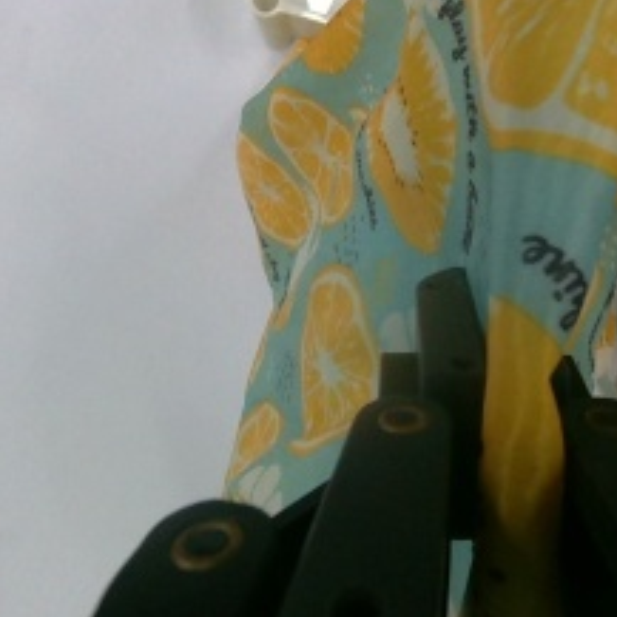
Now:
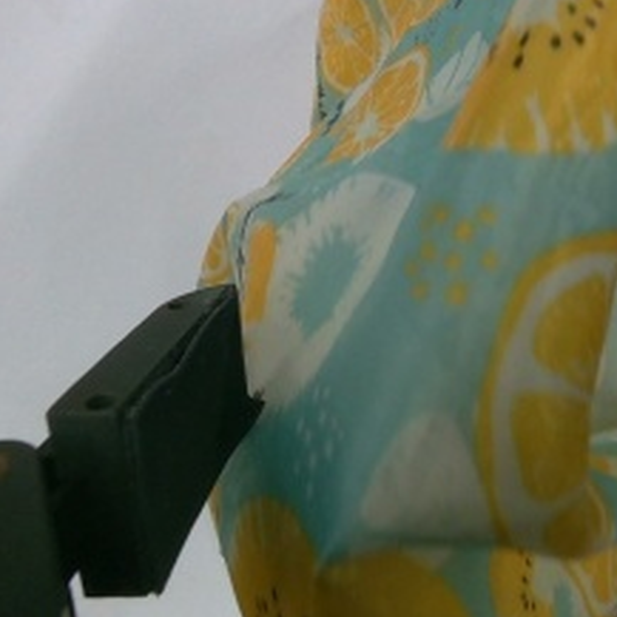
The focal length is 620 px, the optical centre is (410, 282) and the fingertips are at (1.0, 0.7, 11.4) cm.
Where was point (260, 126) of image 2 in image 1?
[214, 280]
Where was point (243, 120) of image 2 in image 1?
[195, 280]
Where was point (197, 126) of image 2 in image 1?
[151, 300]
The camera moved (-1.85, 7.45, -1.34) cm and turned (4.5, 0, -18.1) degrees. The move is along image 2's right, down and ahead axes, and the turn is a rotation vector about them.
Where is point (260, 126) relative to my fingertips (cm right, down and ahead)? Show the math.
Match in image 1: (214, 280)
Lens distortion: small
Corrected for the turn = (214, 280) rotated by (-4.5, 0, 18.1) degrees = (217, 267)
Parallax in y = 267 - 126 = 141 px
Pixels from centre = 267 - 282 = -15 px
Depth = (focal length * move down - pixels from centre * move ahead) / parallax = (620 * 7.45 - (-15) * (-1.34)) / 141 = (4619 - 20.1) / 141 = 4598.9 / 141 = 32.6 cm
Right of the camera = (x - centre x) * depth / focal length = (260 - 410) * 32.6 / 620 = -7.9 cm
Down from the camera = (y - centre y) * depth / focal length = (126 - 282) * 32.6 / 620 = -8.2 cm
From the fingertips = (right, down, depth) - fingertips = (-7.9, -8.2, 32.6) - (1.0, 0.7, 11.4) = (-8.9, -8.9, 21.2) cm
Is that point where the fingertips would close? no
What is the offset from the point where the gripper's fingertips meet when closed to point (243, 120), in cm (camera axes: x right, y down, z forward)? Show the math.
Match in image 1: (195, 280)
Lens distortion: small
Corrected for the turn = (195, 280) rotated by (-4.5, 0, 18.1) degrees = (199, 261)
Parallax in y = 261 - 120 = 141 px
Pixels from centre = 261 - 282 = -21 px
Depth = (focal length * move down - pixels from centre * move ahead) / parallax = (620 * 7.45 - (-21) * (-1.34)) / 141 = (4619 - 28.14) / 141 = 4590.86 / 141 = 32.6 cm
Right of the camera = (x - centre x) * depth / focal length = (243 - 410) * 32.6 / 620 = -8.8 cm
Down from the camera = (y - centre y) * depth / focal length = (120 - 282) * 32.6 / 620 = -8.5 cm
From the fingertips = (right, down, depth) - fingertips = (-8.8, -8.5, 32.6) - (1.0, 0.7, 11.4) = (-9.8, -9.2, 21.2) cm
Is that point where the fingertips would close? no
